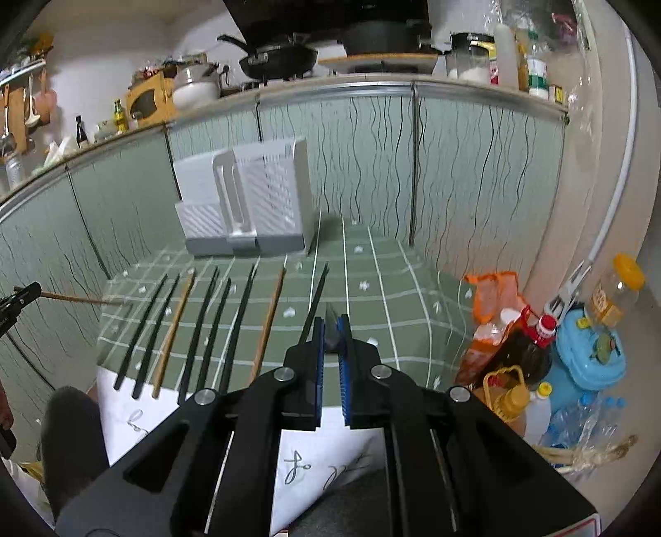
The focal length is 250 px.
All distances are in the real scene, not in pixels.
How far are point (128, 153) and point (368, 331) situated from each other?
0.954m

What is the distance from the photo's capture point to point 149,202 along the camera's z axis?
77.3 cm

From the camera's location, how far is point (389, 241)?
1.460ft

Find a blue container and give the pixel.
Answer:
[587,355]

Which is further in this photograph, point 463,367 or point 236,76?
point 236,76

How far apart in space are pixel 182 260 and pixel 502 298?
2.606 feet

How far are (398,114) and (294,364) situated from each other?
25.33 inches

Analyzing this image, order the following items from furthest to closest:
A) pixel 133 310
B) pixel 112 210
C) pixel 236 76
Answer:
pixel 236 76
pixel 112 210
pixel 133 310

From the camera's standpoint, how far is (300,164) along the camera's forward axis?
35.9 cm

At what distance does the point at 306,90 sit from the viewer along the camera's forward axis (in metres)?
0.570

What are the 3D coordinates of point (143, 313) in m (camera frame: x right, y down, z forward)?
(-0.293, 0.078, 0.320)

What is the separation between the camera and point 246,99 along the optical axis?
624 millimetres

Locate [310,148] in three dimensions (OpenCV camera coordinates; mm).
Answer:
(-49, -328, 668)

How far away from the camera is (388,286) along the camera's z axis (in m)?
0.345

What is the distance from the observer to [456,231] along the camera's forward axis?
653 mm

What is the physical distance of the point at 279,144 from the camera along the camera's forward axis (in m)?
0.394

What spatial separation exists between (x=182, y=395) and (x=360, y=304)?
0.244 meters

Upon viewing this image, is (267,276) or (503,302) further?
(503,302)

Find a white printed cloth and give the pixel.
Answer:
[132,413]

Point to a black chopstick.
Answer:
(331, 329)
